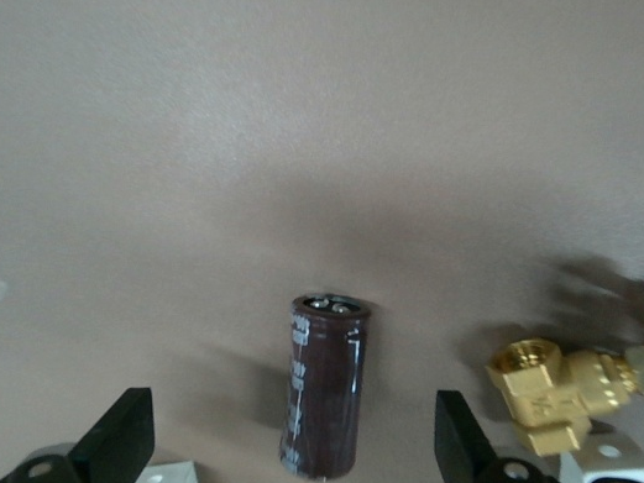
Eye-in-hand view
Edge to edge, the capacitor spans 1.0in.
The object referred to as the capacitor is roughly 2.6in long.
